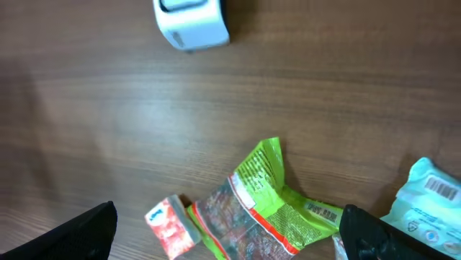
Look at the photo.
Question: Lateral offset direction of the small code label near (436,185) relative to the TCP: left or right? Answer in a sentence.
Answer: Relative to the end effector, the small code label near (436,185) falls on the right.

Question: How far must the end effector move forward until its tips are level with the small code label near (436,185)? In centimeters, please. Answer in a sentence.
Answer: Along the gripper's pointing direction, the small code label near (436,185) lies ahead of the fingertips by 11.9 centimeters.

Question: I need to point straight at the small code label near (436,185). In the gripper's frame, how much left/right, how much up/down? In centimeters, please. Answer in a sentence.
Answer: The gripper should go 20.9 centimeters to the right and 7.7 centimeters down.

